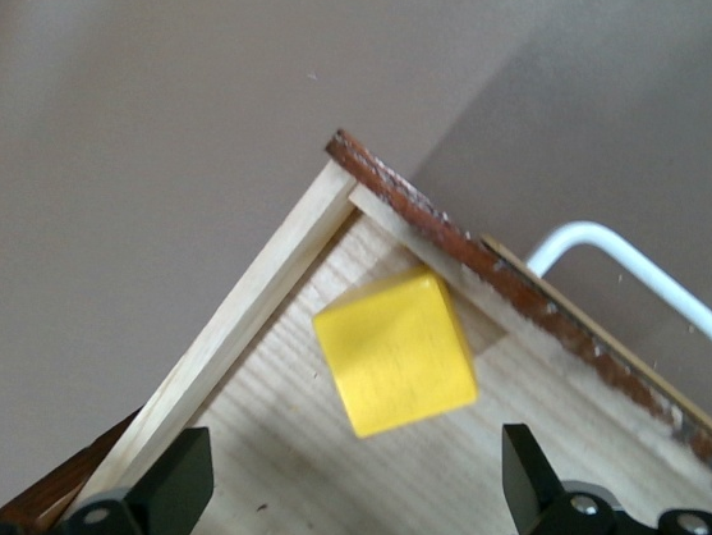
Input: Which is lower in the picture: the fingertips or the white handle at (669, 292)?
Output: the fingertips
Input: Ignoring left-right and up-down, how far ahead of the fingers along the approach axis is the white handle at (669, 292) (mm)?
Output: about 21 mm
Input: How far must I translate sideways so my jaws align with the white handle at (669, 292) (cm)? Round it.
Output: right by 11 cm
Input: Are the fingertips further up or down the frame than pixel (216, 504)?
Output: up
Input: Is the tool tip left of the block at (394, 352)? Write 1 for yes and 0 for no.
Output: 1
